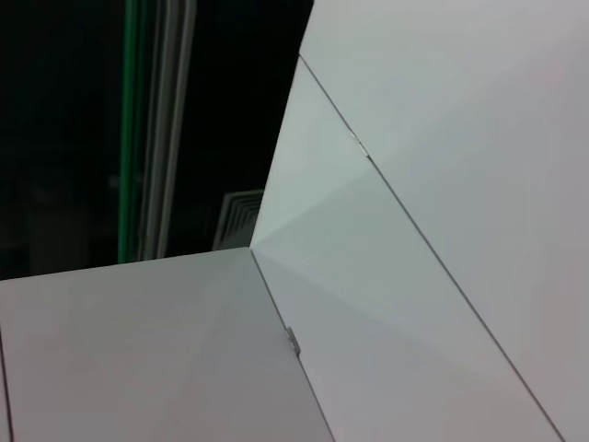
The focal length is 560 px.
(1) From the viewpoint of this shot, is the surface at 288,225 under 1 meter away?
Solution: yes
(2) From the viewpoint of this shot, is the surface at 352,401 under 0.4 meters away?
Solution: no
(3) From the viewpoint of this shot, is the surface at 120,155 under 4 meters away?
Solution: yes
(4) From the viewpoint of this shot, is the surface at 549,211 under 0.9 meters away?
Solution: yes
